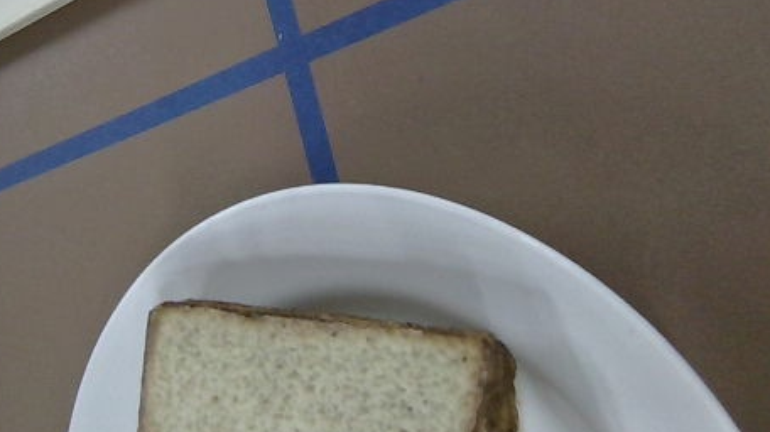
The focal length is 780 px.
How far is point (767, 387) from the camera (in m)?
0.197
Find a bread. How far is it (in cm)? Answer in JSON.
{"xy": [316, 419], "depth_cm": 21.0}
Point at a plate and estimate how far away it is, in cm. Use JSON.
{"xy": [603, 351], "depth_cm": 19.0}
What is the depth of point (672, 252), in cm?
21.0
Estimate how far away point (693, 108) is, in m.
0.209
